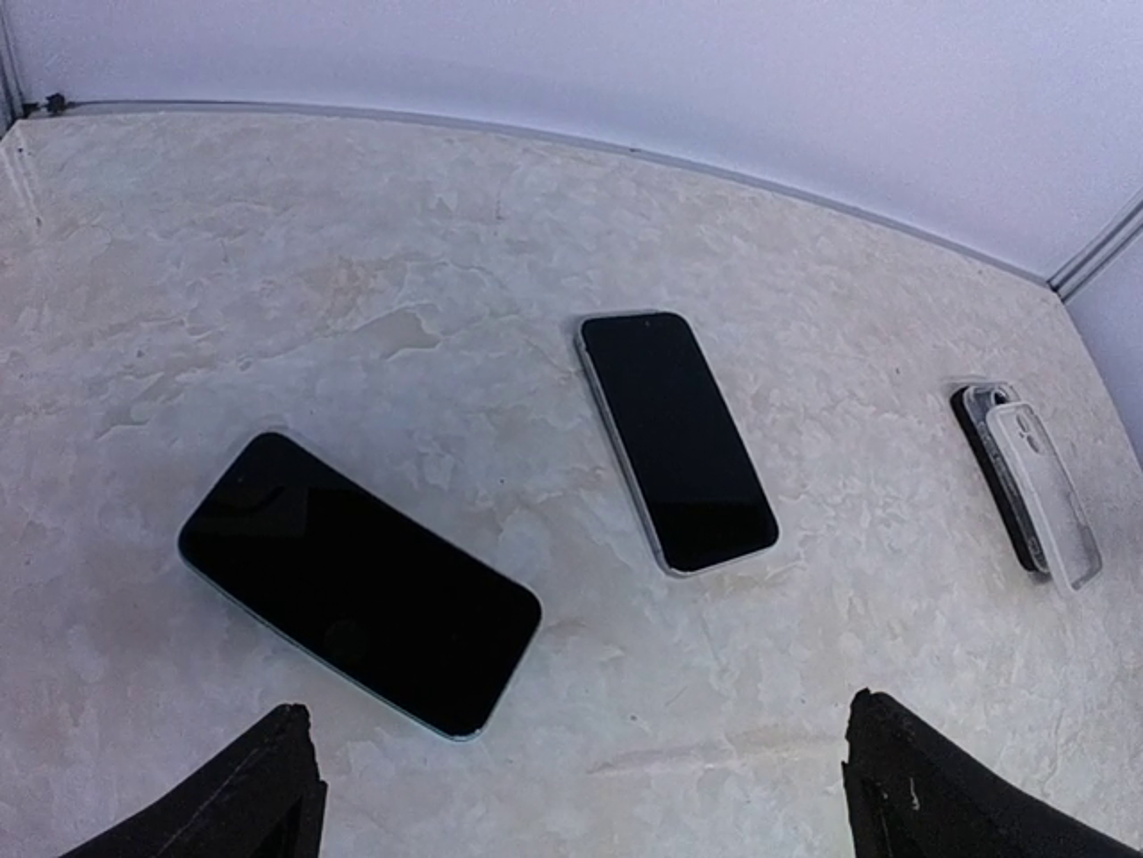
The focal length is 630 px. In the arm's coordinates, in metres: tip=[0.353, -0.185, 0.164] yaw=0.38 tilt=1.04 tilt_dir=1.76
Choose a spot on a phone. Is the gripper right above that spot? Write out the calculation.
Phone: pixel (431, 630)
Spot straight below the gripper: (459, 763)
Error right in the image: about -0.014 m
Error up in the image: about 0.053 m
Image right, in the arm's axes = (cos(yaw), sin(yaw)) = (cos(0.38), sin(0.38)) = (0.929, 0.371)
Image up, in the arm's axes = (-sin(yaw), cos(yaw)) = (-0.371, 0.929)
Move = error right * image right + error up * image up = -0.014 * (0.929, 0.371) + 0.053 * (-0.371, 0.929) = (-0.033, 0.044) m
Goal = tip + move = (0.353, -0.185) + (-0.033, 0.044) = (0.320, -0.141) m
Distance to move = sqrt((-0.033)^2 + 0.044^2) = 0.055 m
Lined up (within 0.02 m)? 0.055 >= 0.02, so no
